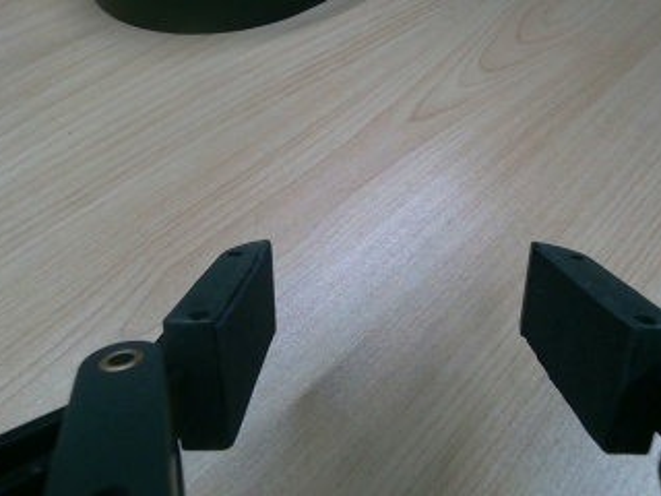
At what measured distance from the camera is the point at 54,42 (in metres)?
0.222

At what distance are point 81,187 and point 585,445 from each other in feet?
0.585

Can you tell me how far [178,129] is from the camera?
0.593 feet

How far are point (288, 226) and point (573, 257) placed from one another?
0.090 meters

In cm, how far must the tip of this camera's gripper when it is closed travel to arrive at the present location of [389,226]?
3.8

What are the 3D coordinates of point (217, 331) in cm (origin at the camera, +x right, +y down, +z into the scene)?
(-1.7, 1.3, 6.8)

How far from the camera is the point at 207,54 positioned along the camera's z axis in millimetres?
208

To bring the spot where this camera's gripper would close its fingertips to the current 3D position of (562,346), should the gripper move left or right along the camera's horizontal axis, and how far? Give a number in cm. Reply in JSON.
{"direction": "right", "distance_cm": 2.6}

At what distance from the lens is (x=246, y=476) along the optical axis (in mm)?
108

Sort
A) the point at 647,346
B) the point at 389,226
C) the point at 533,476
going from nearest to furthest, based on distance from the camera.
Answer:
the point at 647,346 < the point at 533,476 < the point at 389,226

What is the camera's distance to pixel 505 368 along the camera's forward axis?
4.65 inches

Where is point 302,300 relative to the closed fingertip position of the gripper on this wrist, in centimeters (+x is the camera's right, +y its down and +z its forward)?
(-2.5, 0.9, 2.2)

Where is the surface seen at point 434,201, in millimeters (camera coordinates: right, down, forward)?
(36, -16, 152)

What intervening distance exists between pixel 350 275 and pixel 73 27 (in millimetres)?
200

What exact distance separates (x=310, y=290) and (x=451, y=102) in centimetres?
10.2

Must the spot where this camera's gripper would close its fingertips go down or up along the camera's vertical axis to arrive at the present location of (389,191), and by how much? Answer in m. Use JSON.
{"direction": "up", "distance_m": 0.026}

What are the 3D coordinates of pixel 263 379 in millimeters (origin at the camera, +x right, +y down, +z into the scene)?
(-18, 35, 121)

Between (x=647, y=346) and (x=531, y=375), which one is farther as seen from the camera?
(x=531, y=375)

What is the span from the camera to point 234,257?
90mm

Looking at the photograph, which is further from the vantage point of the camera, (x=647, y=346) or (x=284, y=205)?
(x=284, y=205)

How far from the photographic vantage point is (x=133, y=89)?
0.197 m

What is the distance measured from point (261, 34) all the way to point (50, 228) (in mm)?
129

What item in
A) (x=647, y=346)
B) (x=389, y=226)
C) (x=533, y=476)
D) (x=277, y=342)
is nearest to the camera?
(x=647, y=346)

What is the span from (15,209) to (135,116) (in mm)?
56

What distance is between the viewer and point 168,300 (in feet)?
0.450

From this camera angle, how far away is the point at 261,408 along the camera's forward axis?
0.384 ft

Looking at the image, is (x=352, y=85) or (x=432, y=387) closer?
(x=432, y=387)
